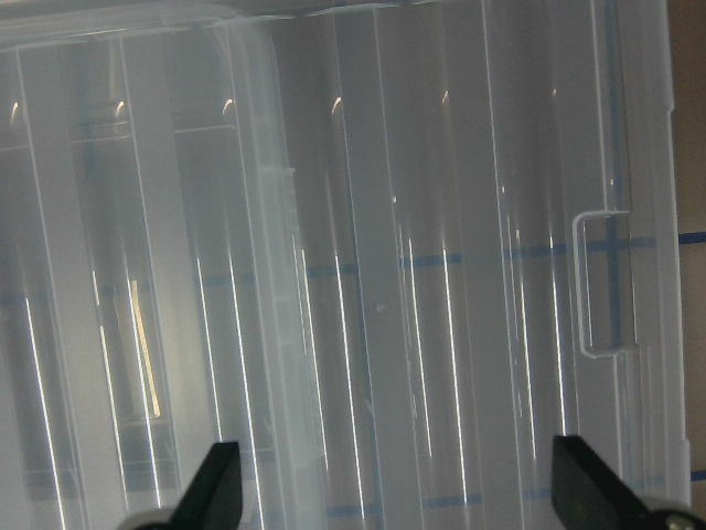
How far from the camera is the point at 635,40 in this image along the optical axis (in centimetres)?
46.9

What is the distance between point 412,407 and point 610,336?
0.204 m

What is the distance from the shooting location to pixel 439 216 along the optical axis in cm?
48.1

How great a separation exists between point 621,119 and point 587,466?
0.439 meters

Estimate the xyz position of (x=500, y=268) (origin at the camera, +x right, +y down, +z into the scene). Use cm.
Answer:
(13.7, 0.4, 48.7)

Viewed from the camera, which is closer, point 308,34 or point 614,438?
point 308,34

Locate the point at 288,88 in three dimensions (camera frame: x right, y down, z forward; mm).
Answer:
(-61, -161, 468)

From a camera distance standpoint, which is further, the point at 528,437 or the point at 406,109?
the point at 528,437

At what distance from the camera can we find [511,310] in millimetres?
490

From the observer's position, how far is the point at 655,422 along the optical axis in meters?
0.503

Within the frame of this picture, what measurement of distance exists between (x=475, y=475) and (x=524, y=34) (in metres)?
0.420

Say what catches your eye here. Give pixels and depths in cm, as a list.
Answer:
- lid [375, 277]: 48.5 cm

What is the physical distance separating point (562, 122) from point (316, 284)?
0.274 metres

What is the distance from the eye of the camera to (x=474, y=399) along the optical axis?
0.498 meters

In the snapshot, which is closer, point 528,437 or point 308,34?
point 308,34

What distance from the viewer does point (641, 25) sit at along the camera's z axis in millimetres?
468

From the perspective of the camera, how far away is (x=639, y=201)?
48.3cm

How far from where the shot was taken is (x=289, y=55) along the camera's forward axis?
18.32 inches
